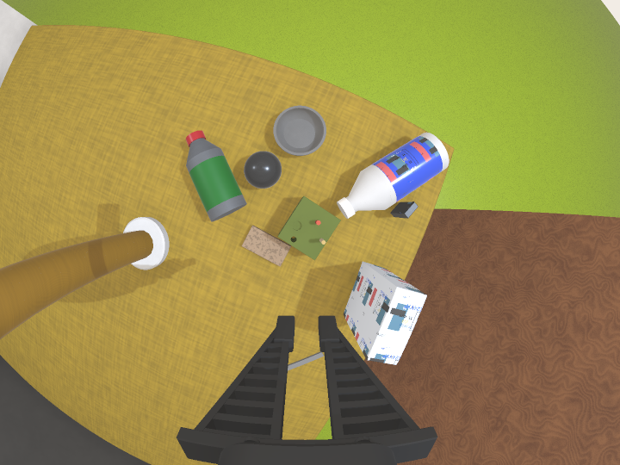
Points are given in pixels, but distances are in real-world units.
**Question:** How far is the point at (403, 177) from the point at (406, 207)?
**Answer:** 49 mm

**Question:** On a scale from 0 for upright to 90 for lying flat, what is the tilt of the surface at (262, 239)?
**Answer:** 90°

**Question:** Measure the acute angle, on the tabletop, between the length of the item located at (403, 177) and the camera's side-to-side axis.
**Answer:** 33°

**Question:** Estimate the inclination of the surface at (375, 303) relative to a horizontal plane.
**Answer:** 90°

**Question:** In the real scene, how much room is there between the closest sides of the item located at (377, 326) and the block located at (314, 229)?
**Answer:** 78 mm

